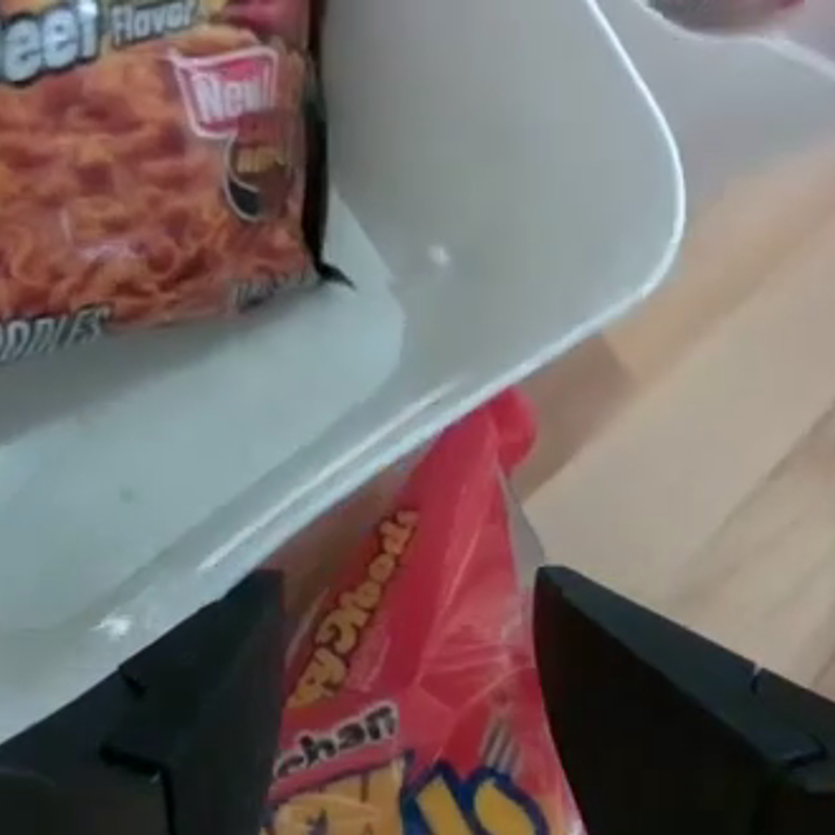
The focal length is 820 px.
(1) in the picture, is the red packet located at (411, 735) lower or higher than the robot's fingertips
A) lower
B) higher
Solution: A
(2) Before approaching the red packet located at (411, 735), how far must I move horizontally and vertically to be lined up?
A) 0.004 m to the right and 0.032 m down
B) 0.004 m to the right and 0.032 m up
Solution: A
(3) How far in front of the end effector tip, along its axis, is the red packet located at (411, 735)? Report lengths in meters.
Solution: 0.014 m
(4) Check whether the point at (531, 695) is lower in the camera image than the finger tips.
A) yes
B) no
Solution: A
